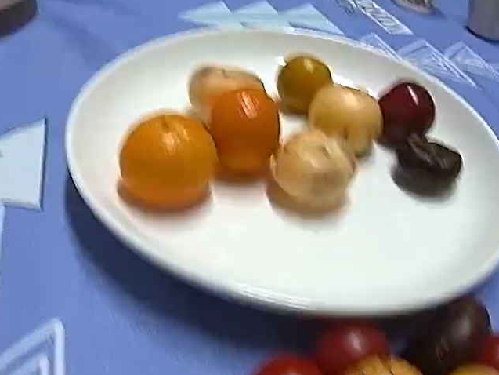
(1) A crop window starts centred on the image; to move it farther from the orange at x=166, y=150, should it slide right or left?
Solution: Right.
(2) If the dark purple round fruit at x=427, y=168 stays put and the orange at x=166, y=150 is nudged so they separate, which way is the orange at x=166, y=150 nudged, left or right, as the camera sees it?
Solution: Left.
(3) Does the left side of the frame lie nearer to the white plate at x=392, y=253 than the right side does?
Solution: No.
